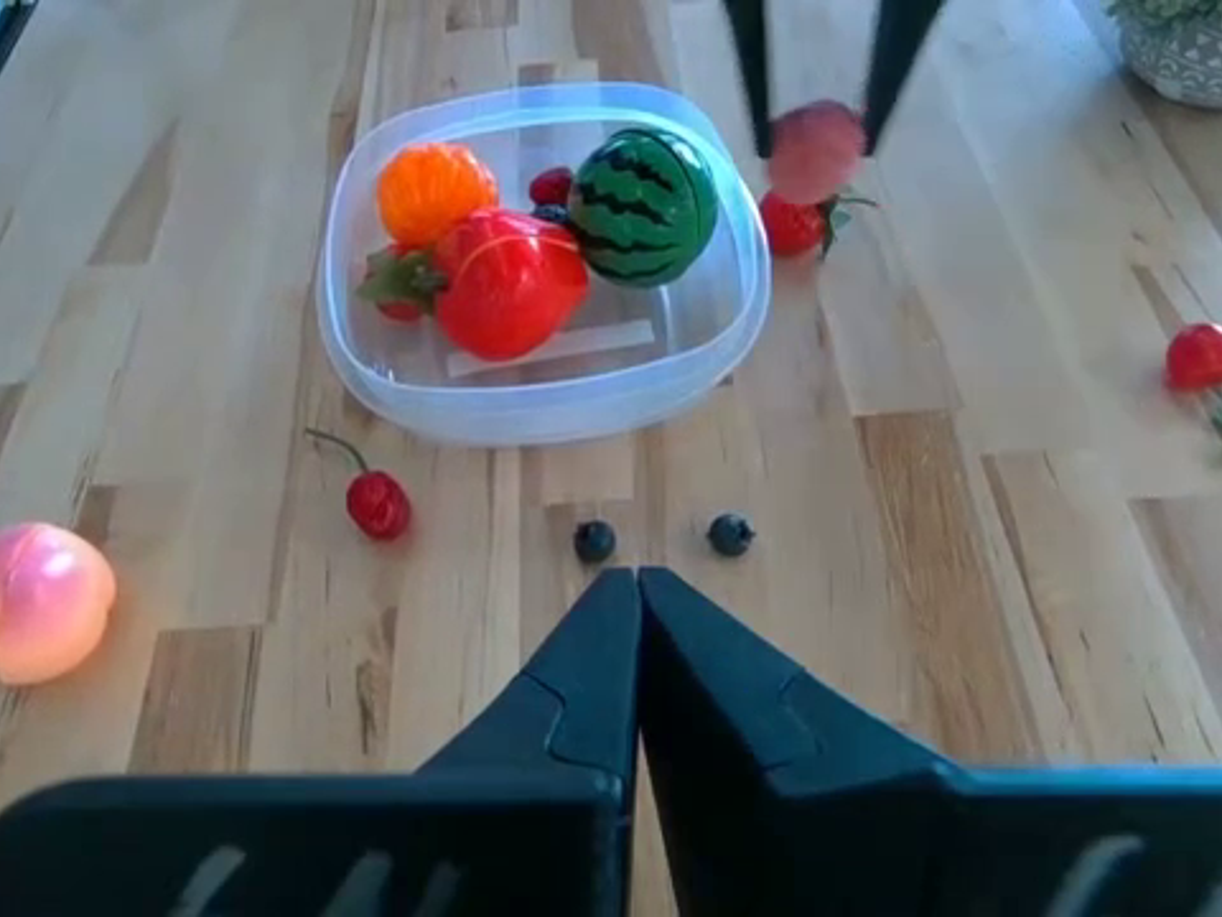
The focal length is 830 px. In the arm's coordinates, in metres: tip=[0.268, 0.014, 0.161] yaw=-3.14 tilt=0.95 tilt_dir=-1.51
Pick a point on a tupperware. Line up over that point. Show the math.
Tupperware: at (548, 403)
Spot straight below the gripper: (642, 839)
Error right in the image ≈ -0.028 m
Error up in the image ≈ 0.143 m
Image right, in the arm's axes = (cos(yaw), sin(yaw)) = (cos(-3.14), sin(-3.14)) = (-1.000, -0.002)
Image up, in the arm's axes = (-sin(yaw), cos(yaw)) = (0.002, -1.000)
Move = error right · image right + error up · image up = -0.028 · (-1.000, -0.002) + 0.143 · (0.002, -1.000) = (0.028, -0.143) m
New position = tip + move = (0.268, 0.014) + (0.028, -0.143) = (0.296, -0.129) m
Length of the move = √(0.028² + (-0.143)²) = 0.146 m
Lined up before moving (within 0.02 m)? 0.146 ≥ 0.02, so no
